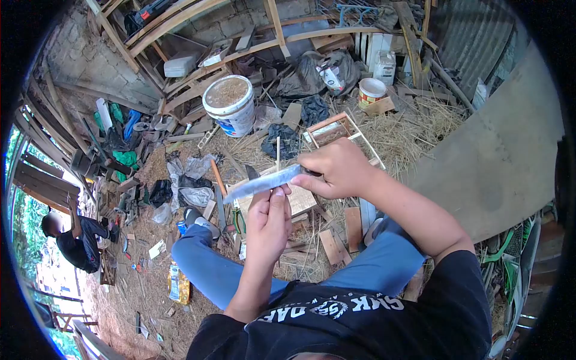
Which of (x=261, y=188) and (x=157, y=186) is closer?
(x=261, y=188)

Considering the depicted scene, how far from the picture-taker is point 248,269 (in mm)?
257

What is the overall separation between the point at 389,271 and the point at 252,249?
12.14 inches

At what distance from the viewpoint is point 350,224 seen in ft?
2.96

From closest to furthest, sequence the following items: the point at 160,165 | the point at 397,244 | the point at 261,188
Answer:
the point at 261,188 < the point at 397,244 < the point at 160,165

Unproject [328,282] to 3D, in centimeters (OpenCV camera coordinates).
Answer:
(12.4, 31.3, 50.6)

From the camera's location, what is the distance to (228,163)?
1146mm

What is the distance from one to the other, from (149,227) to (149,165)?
486mm

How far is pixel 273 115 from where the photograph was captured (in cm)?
115.5

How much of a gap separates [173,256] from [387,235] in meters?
0.64

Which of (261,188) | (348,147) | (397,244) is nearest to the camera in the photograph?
(261,188)

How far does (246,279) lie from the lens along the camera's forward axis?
26.3cm

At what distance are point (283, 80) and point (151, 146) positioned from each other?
4.199 feet

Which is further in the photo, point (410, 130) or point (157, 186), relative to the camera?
point (157, 186)

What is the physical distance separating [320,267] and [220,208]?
2.208 feet

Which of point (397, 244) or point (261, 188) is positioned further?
point (397, 244)

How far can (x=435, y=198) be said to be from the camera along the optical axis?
65.2 centimetres

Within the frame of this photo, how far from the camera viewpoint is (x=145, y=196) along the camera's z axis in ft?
3.42

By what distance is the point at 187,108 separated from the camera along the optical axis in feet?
4.44

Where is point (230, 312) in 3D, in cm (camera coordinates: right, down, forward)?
(-12.3, 27.6, 30.7)

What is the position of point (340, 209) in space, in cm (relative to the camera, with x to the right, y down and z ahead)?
(27.0, 14.3, 93.7)

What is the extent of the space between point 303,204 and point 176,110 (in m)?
1.30

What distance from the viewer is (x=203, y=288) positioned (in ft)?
1.51
